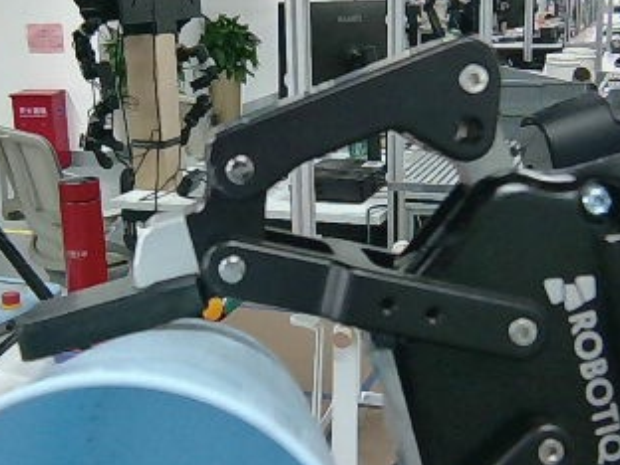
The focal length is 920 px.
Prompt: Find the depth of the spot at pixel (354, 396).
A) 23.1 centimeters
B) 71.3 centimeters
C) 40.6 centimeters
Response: B)

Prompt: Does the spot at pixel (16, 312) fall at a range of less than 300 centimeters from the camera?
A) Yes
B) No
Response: A)

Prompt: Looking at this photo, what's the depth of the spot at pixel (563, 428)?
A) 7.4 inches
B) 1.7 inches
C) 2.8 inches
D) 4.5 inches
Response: A)

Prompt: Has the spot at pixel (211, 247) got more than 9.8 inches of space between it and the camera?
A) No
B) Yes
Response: A)

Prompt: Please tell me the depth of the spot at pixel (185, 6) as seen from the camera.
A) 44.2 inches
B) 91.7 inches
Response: B)

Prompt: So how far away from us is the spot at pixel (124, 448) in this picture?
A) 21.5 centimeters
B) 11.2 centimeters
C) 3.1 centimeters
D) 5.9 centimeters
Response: A)

